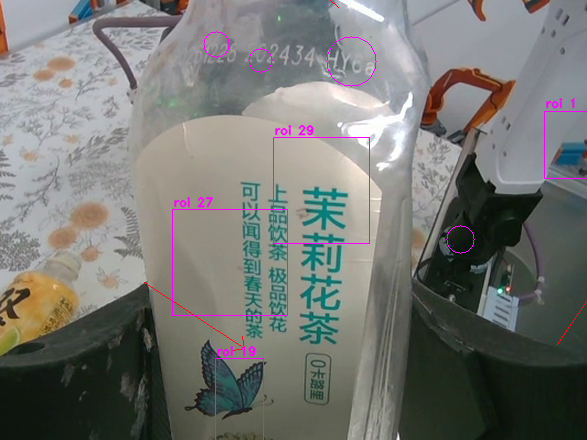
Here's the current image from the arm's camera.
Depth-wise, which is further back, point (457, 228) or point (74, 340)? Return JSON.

{"result": "point (457, 228)"}

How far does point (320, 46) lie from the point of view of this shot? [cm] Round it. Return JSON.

{"result_cm": 7}

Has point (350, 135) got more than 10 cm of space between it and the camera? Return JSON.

{"result": false}

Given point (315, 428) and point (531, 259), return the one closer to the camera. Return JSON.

{"result": "point (315, 428)"}

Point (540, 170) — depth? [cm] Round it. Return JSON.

{"result_cm": 43}

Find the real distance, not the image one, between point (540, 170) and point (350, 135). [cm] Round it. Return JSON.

{"result_cm": 44}

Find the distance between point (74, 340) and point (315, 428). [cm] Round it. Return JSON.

{"result_cm": 5}

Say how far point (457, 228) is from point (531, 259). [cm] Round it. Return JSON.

{"result_cm": 15}

